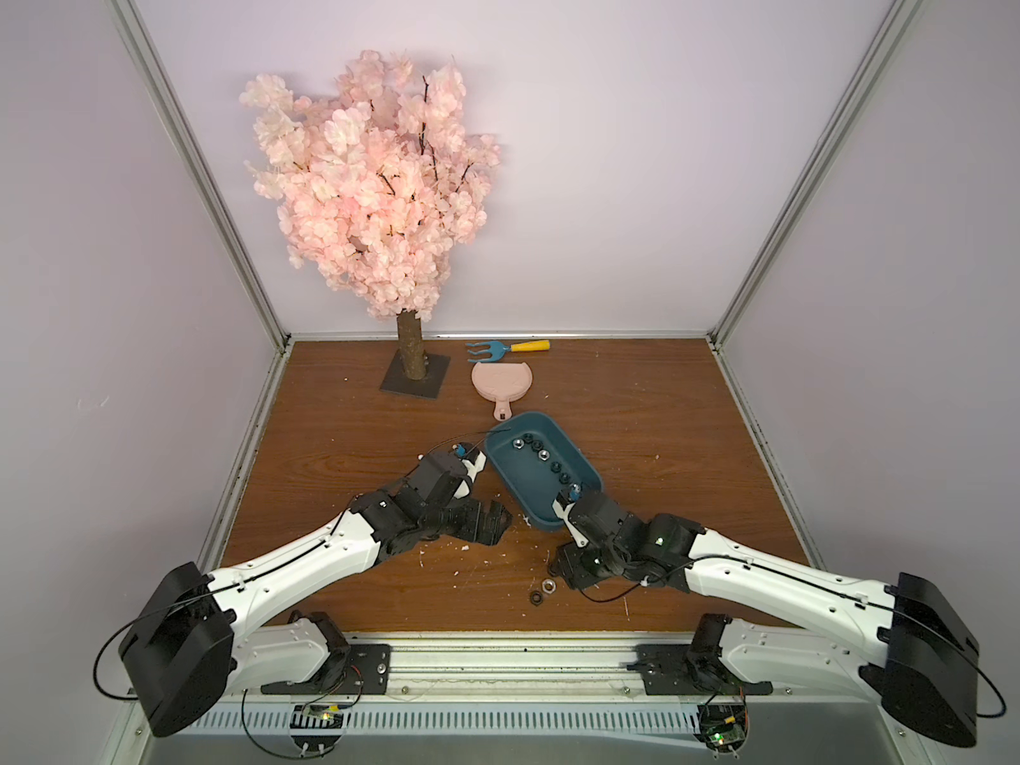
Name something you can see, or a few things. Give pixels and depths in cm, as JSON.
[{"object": "blue yellow toy rake", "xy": [494, 352], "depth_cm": 119.2}, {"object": "aluminium front rail", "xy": [421, 669], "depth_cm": 76.5}, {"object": "pink toy dustpan", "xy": [502, 384], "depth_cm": 113.3}]
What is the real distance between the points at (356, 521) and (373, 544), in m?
0.037
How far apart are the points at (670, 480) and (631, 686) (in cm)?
39.8
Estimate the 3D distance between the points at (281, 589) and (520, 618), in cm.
48.0
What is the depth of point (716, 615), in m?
0.681
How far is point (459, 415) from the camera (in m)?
1.066
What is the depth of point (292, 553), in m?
0.500
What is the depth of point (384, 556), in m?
0.580
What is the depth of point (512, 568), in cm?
85.3
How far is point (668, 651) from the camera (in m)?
0.760
